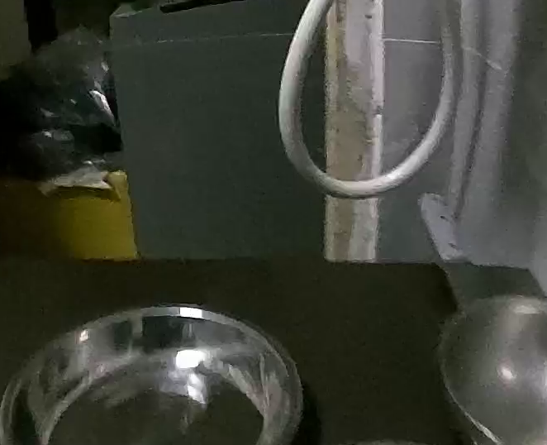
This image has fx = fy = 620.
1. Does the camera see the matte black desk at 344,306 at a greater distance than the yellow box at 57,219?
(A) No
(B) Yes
(A) No
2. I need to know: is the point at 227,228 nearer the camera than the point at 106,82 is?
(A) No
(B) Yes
(B) Yes
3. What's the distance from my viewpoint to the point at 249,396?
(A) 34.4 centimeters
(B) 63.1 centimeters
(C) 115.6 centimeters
(A) 34.4 centimeters
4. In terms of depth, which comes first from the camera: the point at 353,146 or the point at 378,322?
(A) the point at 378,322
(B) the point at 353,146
(A) the point at 378,322
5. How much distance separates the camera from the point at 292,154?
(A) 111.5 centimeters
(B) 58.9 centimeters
(B) 58.9 centimeters
